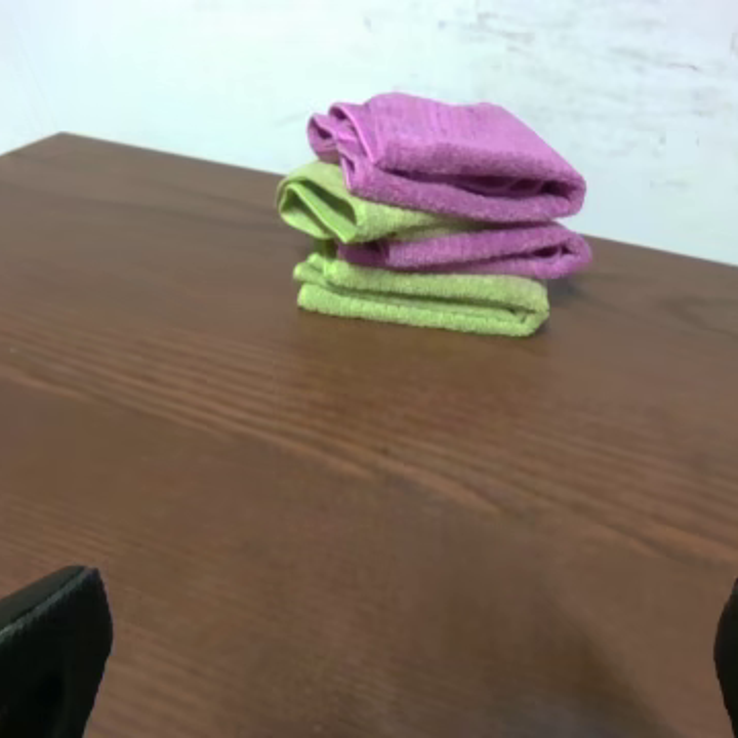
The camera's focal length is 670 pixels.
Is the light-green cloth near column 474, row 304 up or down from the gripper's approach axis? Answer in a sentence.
For pointing at the light-green cloth near column 474, row 304, the required vertical shift in the end effector's frame is down.
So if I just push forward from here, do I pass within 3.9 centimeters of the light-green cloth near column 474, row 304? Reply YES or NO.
NO
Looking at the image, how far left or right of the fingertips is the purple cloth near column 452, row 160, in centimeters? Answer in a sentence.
I need to move sideways to line up with the purple cloth near column 452, row 160, and the move is 2.3 centimeters right.
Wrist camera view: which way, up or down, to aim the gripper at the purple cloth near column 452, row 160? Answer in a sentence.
In the wrist camera frame, the gripper points at the purple cloth near column 452, row 160 by going up.
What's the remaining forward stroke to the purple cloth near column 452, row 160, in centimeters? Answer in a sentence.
The along-axis distance from the fingertips to the purple cloth near column 452, row 160 works out to 31.3 centimeters.
